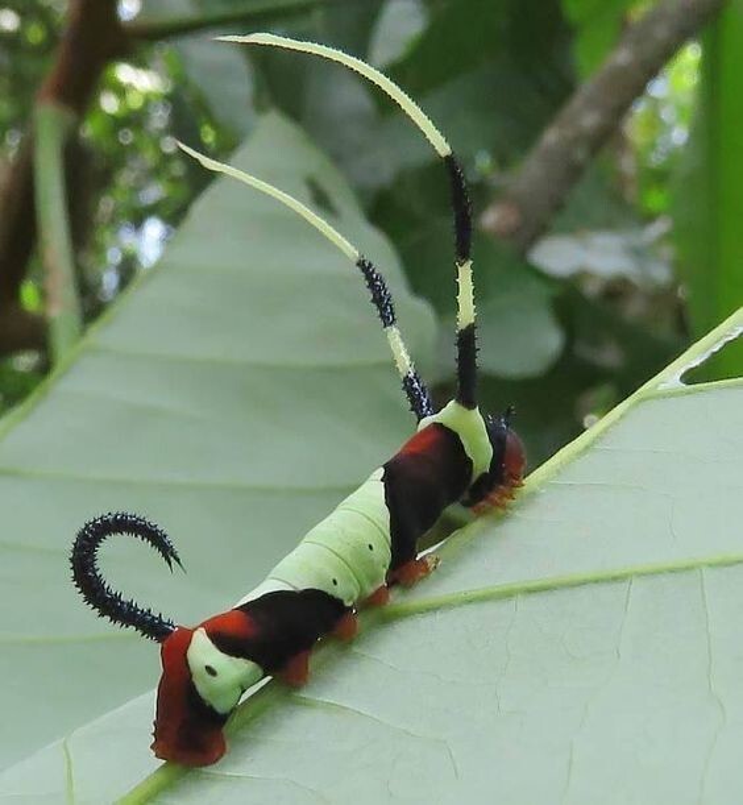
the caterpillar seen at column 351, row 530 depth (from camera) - 12.9 cm
